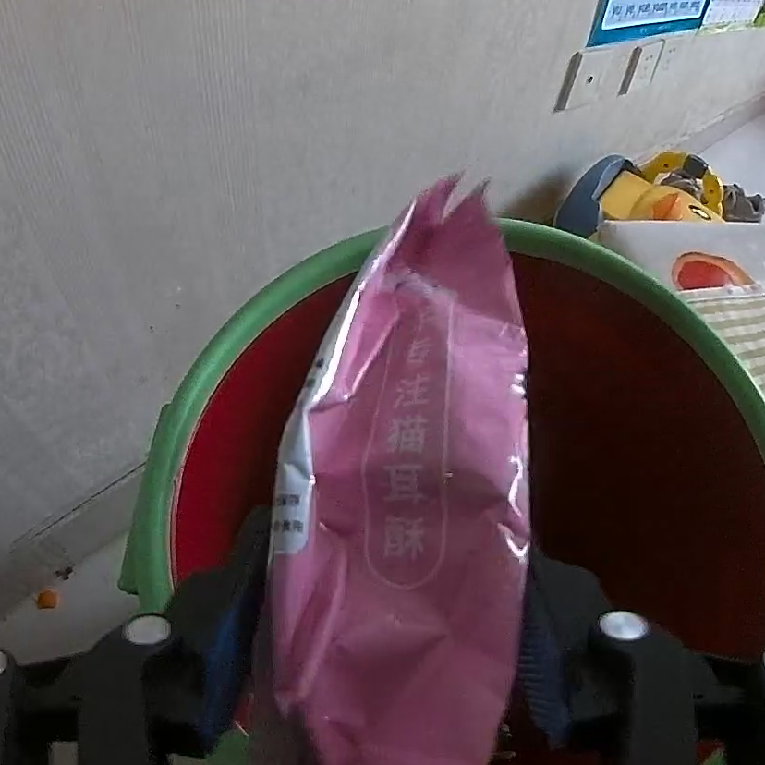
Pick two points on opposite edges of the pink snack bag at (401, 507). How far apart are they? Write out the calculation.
Physical span ≈ 4.5 cm
Edge pixels: (273, 498), (529, 516)
Apparent span = √((529 - 273)² + (516 - 498)²) = 257 px
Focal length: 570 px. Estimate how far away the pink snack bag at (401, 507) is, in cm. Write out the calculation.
Depth = focal length × physical span / apparent span = 570 × 4.5 / 257 = 10.0 cm
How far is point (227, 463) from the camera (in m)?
0.22
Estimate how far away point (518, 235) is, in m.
0.24
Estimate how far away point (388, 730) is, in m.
0.08
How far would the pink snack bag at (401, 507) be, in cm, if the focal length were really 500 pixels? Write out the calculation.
Depth = focal length × physical span / apparent span = 500 × 4.5 / 257 = 8.8 cm
